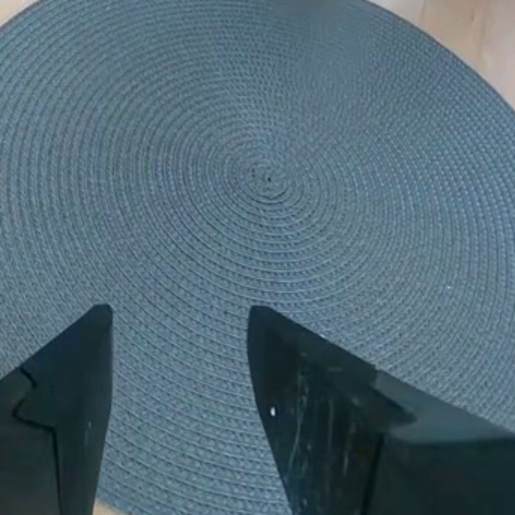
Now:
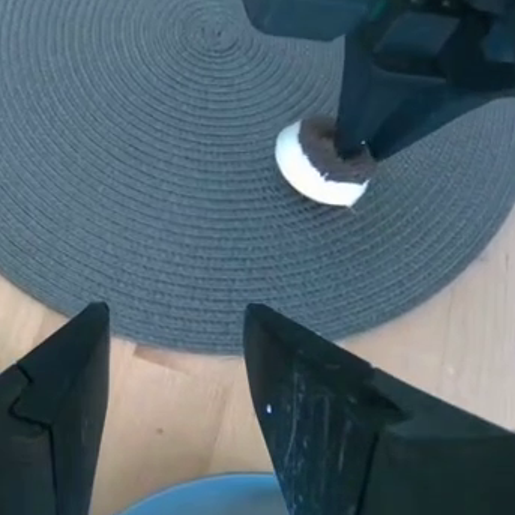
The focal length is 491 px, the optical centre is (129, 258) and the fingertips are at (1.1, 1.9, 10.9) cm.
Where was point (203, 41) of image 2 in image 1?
[252, 184]
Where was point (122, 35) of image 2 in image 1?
[169, 164]
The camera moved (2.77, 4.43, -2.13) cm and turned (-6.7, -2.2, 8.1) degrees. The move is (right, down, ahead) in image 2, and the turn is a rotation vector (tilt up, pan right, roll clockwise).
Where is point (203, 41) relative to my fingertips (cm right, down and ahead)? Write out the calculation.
Same point in image 1: (252, 184)
Lens distortion: small
Corrected for the turn = (252, 184) rotated by (6.7, 2.2, -8.1) degrees = (260, 104)
Parallax in y = 104 − 41 = 63 px
Pixels from centre = 104 − 258 = -154 px
Depth = (focal length × move down − pixels from centre × move ahead) ÷ parallax = (491 × 4.43 − (-154) × (-2.13)) ÷ 63 = (2175.13 − 328.02) ÷ 63 = 1847.11 ÷ 63 = 29.3 cm
Right of the camera = (x − centre x) × depth ÷ focal length = (203 − 129) × 29.3 ÷ 491 = 4.4 cm
Down from the camera = (y − centre y) × depth ÷ focal length = (41 − 258) × 29.3 ÷ 491 = -12.9 cm
Offset = (right, down, depth) − fingertips = (4.4, -12.9, 29.3) − (1.1, 1.9, 10.9) = (3.3, -14.8, 18.4) cm
Is that point where the fingertips would close? no
